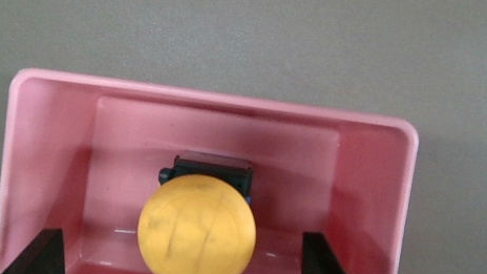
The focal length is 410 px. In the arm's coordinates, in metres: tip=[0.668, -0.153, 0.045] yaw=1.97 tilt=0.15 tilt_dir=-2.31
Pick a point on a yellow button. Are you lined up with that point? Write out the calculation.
Yellow button: at (195, 223)
Spot straight below the gripper: (186, 241)
Error right in the picture ≈ 0.006 m
Error up in the picture ≈ 0.018 m
Picture right, in the arm's axes = (cos(yaw), sin(yaw)) = (cos(1.97), sin(1.97)) = (-0.389, 0.921)
Picture up, in the arm's axes = (-sin(yaw), cos(yaw)) = (-0.921, -0.389)
Move = error right × picture right + error up × picture up = 0.006 × (-0.389, 0.921) + 0.018 × (-0.921, -0.389) = (-0.019, -0.001) m
Target = tip + move = (0.668, -0.153) + (-0.019, -0.001) = (0.649, -0.154) m
Distance to move = √((-0.019)² + (-0.001)²) = 0.019 m
Lined up (within 0.02 m)? 0.019 < 0.02, so yes
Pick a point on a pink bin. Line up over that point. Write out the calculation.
Pink bin: at (90, 140)
Spot straight below the gripper: (186, 241)
Error right in the picture ≈ -0.056 m
Error up in the picture ≈ 0.038 m
Picture right, in the arm's axes = (cos(yaw), sin(yaw)) = (cos(1.97), sin(1.97)) = (-0.389, 0.921)
Picture up, in the arm's axes = (-sin(yaw), cos(yaw)) = (-0.921, -0.389)
Move = error right × picture right + error up × picture up = -0.056 × (-0.389, 0.921) + 0.038 × (-0.921, -0.389) = (-0.013, -0.066) m
Target = tip + move = (0.668, -0.153) + (-0.013, -0.066) = (0.655, -0.219) m
Distance to move = √((-0.013)² + (-0.066)²) = 0.067 m
Lined up before moving (within 0.02 m)? 0.067 ≥ 0.02, so no
